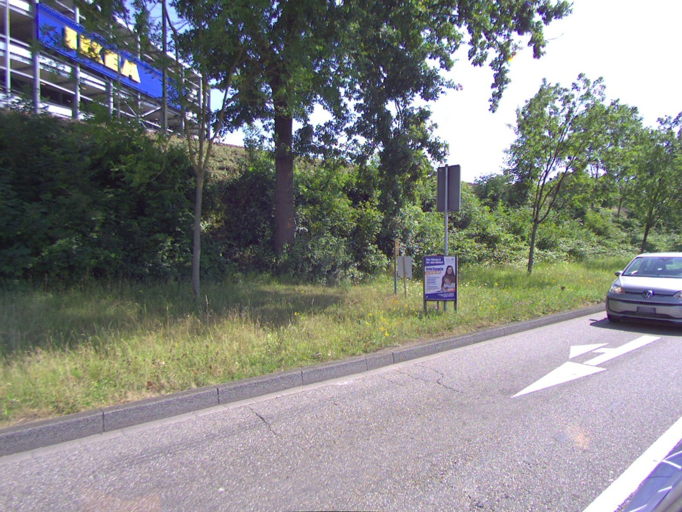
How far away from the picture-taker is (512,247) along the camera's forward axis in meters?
20.3

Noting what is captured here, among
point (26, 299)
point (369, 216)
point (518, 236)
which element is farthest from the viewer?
point (518, 236)

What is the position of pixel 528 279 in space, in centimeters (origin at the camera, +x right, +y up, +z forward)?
(674, -82, 1530)

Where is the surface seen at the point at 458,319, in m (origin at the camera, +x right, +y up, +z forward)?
(2.14, -1.12, 7.76)

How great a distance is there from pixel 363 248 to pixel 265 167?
5131 millimetres

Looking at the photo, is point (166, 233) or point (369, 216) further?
point (369, 216)

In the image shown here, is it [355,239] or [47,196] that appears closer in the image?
[47,196]

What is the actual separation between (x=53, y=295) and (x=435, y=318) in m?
7.05

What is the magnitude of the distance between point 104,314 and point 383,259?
10201 mm

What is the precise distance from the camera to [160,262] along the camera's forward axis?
1019cm

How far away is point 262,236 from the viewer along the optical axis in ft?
48.6

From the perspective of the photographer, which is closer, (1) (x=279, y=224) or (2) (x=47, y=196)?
(2) (x=47, y=196)

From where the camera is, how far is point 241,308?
27.1 feet

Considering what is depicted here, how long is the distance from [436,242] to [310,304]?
875 cm

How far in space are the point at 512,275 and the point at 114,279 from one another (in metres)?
13.9

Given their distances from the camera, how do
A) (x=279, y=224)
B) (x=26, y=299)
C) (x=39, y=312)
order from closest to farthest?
(x=39, y=312), (x=26, y=299), (x=279, y=224)

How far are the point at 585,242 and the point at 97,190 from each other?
26613 mm

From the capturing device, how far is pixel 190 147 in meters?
8.12

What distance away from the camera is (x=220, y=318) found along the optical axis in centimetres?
734

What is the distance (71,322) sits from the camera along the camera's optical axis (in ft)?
20.7

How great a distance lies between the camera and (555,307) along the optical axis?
9.60 meters

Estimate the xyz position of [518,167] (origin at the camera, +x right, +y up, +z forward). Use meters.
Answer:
(13.10, 6.28, 31.31)

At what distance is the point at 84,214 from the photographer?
9.74 m
